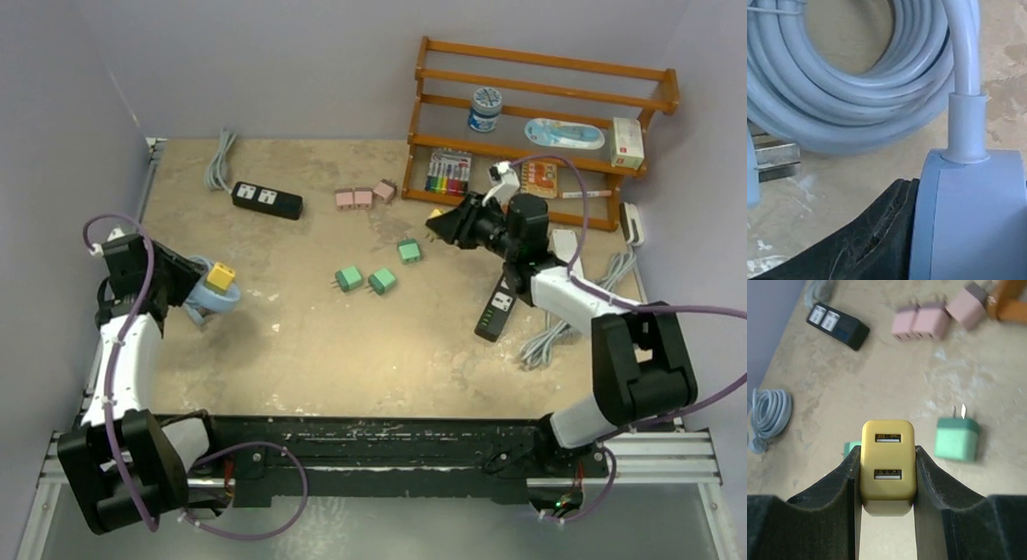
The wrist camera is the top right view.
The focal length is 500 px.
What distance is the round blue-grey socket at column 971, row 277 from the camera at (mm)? approximately 111 mm
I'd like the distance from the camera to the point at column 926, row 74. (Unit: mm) approximately 214 mm
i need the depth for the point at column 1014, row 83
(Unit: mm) approximately 291 mm
